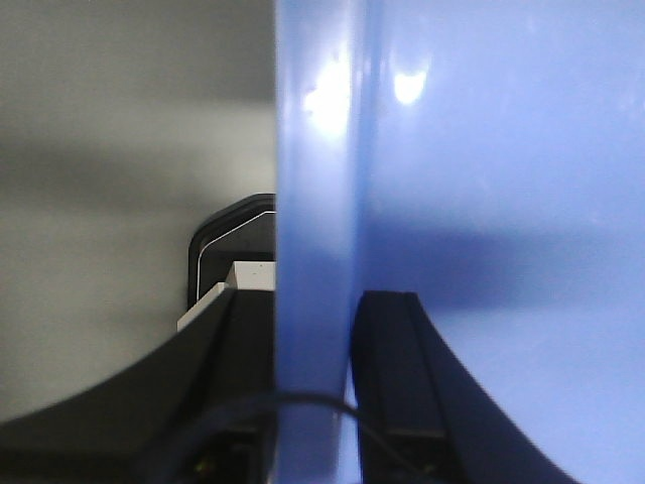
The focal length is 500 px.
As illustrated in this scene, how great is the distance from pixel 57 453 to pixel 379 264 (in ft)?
0.306

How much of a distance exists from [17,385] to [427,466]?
3.821 feet

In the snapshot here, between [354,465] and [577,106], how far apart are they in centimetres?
11.8

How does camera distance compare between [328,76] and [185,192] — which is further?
[185,192]

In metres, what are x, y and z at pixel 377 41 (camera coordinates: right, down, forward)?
(0.016, -0.043, 0.122)

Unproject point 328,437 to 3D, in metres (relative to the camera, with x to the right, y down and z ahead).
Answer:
(0.003, 0.045, 0.102)

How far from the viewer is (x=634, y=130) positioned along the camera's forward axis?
12.8 centimetres

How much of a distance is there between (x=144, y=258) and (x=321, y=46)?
0.916 metres

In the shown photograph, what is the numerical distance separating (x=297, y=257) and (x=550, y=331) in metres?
0.086

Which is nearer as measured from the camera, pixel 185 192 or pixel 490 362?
pixel 490 362

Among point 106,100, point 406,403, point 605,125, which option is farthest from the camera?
point 106,100

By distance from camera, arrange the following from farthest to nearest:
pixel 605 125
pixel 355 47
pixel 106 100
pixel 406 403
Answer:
1. pixel 106 100
2. pixel 605 125
3. pixel 355 47
4. pixel 406 403

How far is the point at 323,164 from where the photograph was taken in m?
0.093

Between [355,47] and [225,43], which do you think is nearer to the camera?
[355,47]

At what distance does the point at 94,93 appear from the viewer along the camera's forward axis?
3.150 feet

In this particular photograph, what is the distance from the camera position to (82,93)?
0.995 meters

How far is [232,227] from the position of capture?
3.083 ft

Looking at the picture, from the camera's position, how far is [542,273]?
135 mm

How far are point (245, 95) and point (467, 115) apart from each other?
91.7 centimetres

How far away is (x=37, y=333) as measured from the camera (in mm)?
1016

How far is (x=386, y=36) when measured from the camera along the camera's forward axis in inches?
4.74

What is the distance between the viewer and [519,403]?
14.9 cm

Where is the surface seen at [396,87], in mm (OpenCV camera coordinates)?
(20, -31, 118)
